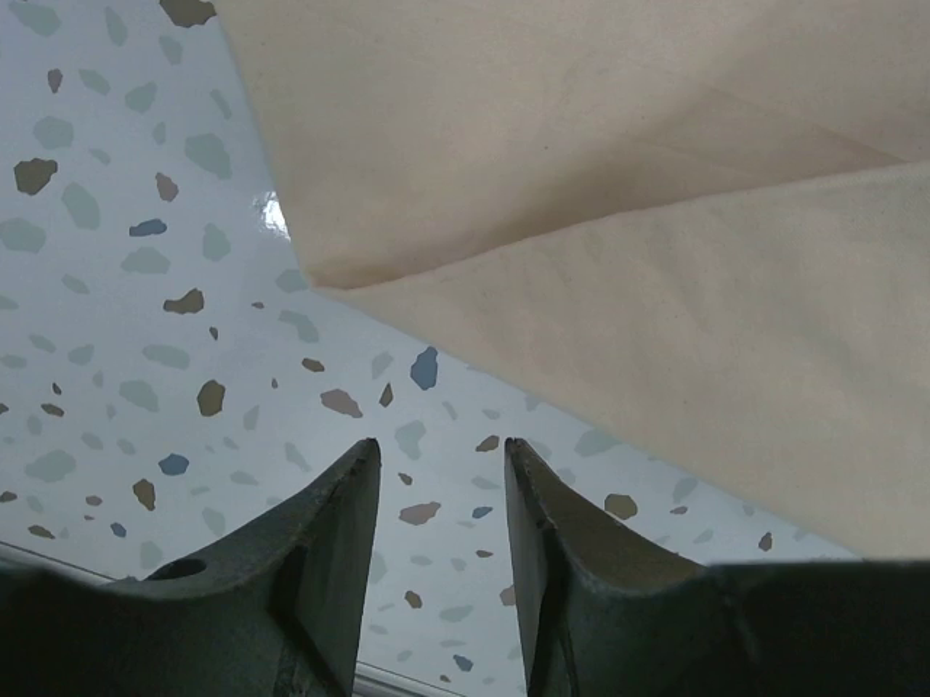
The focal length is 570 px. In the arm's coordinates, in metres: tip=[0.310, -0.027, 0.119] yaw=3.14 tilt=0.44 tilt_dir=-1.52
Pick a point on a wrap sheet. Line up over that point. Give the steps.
Wrap sheet: at (499, 170)
Spot straight below the gripper: (458, 314)
Error right in the picture ≈ 0.016 m
Error up in the picture ≈ 0.060 m
Picture right, in the arm's axes = (cos(yaw), sin(yaw)) = (cos(3.14), sin(3.14)) = (-1.000, 0.002)
Picture up, in the arm's axes = (-sin(yaw), cos(yaw)) = (-0.002, -1.000)
Move = error right * picture right + error up * picture up = 0.016 * (-1.000, 0.002) + 0.060 * (-0.002, -1.000) = (-0.016, -0.060) m
Goal = tip + move = (0.310, -0.027) + (-0.016, -0.060) = (0.294, -0.087) m
Distance to move = sqrt((-0.016)^2 + (-0.060)^2) = 0.062 m
Already lined up (within 0.02 m)? 0.062 >= 0.02, so no
